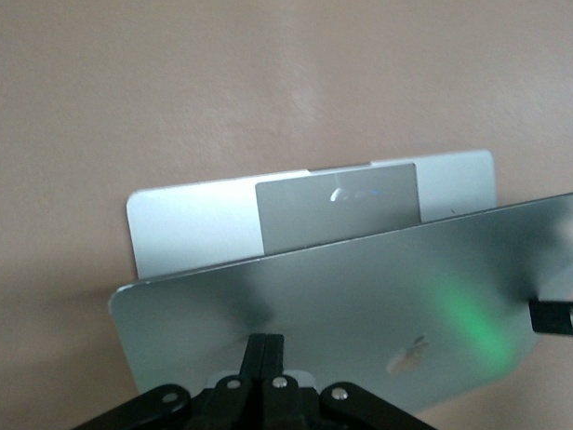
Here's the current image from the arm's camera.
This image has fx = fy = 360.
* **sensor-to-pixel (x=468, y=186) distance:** 31cm
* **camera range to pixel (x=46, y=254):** 22cm
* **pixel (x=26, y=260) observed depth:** 21cm
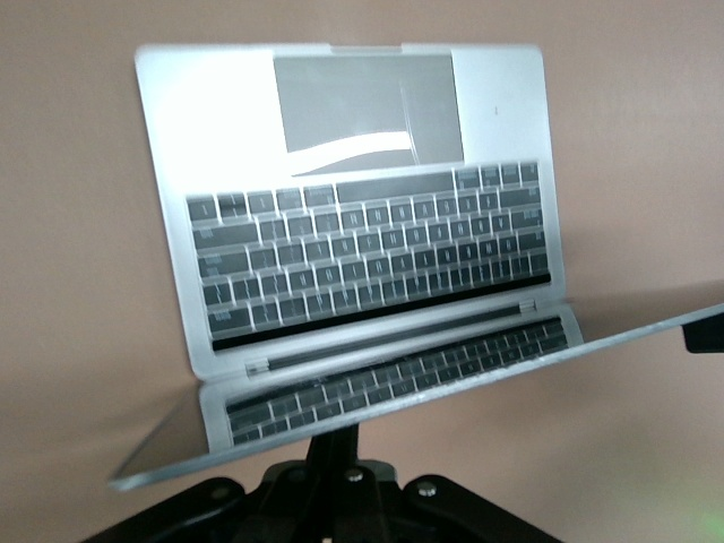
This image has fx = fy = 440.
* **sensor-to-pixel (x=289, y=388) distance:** 30cm
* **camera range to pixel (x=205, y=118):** 28cm
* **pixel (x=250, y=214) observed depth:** 29cm
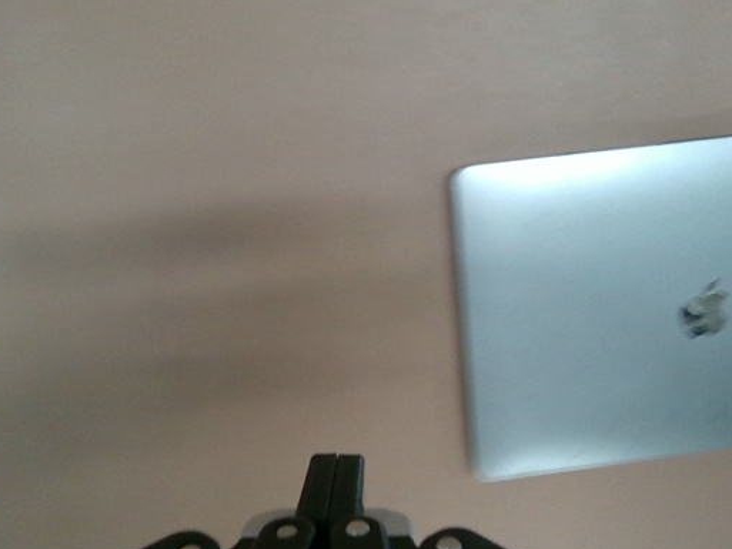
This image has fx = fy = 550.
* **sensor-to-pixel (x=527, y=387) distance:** 36cm
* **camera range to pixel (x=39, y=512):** 37cm
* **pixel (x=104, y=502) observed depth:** 37cm
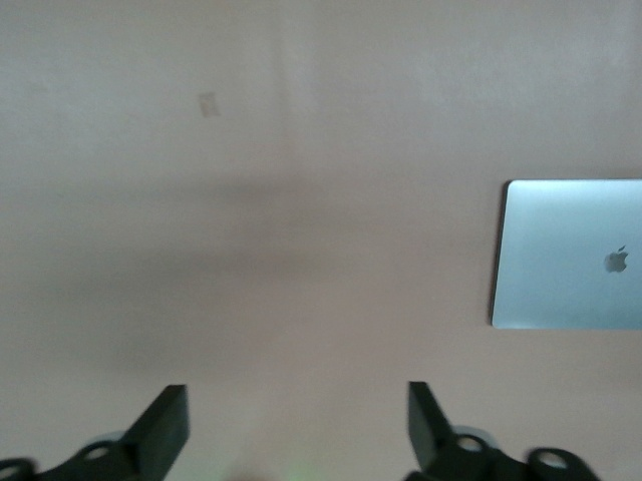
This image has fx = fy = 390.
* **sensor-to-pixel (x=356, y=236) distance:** 53cm
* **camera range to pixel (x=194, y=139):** 50cm
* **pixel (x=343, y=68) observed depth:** 47cm
